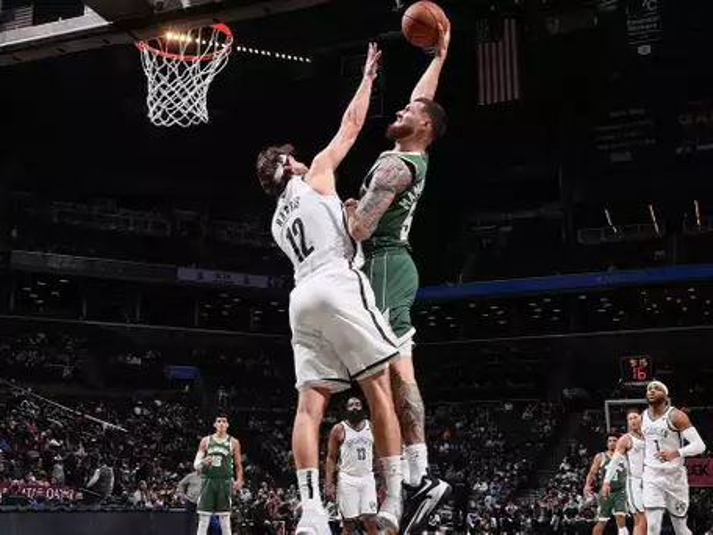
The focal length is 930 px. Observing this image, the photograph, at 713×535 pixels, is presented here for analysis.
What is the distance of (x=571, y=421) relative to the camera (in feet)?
115

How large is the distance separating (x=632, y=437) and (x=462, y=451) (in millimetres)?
19081

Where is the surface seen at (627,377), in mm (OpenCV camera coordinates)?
(5825, 2367, 20008)

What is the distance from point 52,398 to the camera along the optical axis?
108ft

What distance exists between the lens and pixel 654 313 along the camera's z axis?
1554 inches

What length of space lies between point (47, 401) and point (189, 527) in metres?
17.1

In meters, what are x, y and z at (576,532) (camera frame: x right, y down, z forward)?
(4.53, 5.47, 19.24)

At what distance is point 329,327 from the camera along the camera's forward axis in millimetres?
5103

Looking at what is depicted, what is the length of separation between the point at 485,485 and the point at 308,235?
2394cm

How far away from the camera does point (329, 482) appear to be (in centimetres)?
1128

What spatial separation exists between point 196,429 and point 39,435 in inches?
311

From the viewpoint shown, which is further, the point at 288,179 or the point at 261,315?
the point at 261,315

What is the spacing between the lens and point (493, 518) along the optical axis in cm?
2248

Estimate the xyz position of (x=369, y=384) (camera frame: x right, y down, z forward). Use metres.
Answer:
(0.07, 0.63, 5.08)

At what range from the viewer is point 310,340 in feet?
17.1

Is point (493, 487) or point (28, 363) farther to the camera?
point (28, 363)

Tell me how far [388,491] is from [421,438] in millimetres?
473

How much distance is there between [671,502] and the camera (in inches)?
419

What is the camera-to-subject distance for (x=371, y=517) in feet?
19.8

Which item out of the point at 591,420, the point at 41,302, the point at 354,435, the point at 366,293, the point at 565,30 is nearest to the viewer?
the point at 366,293

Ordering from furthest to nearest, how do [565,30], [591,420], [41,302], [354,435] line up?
[41,302] → [591,420] → [565,30] → [354,435]

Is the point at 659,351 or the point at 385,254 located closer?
the point at 385,254

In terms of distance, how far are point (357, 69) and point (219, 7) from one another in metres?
17.1
